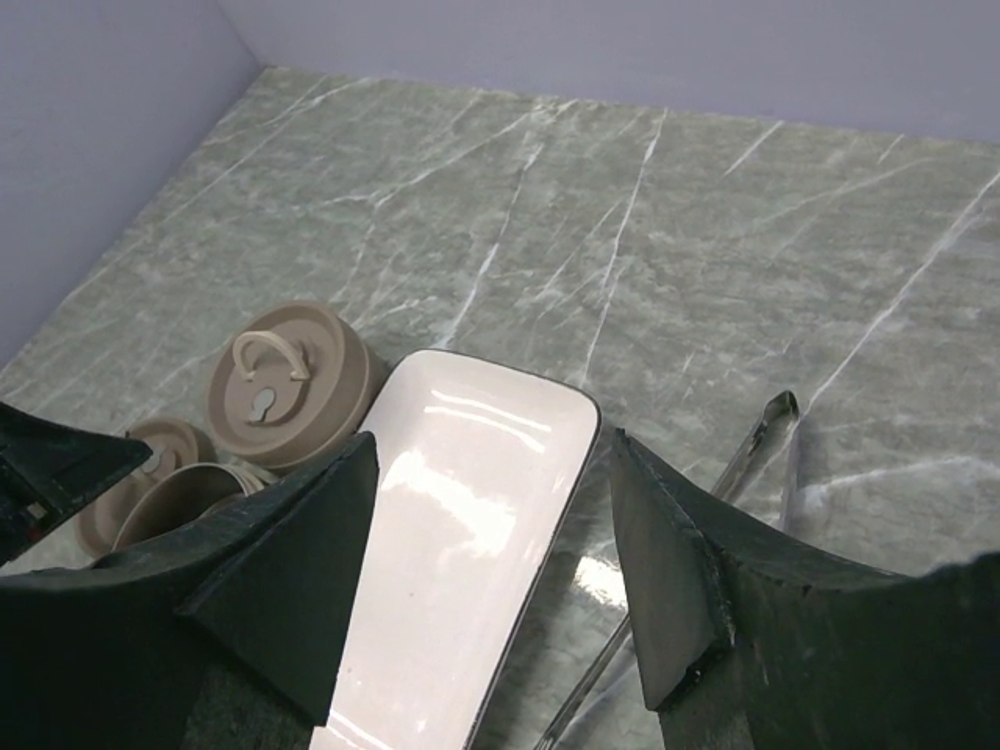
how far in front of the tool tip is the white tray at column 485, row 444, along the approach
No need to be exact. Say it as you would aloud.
five inches
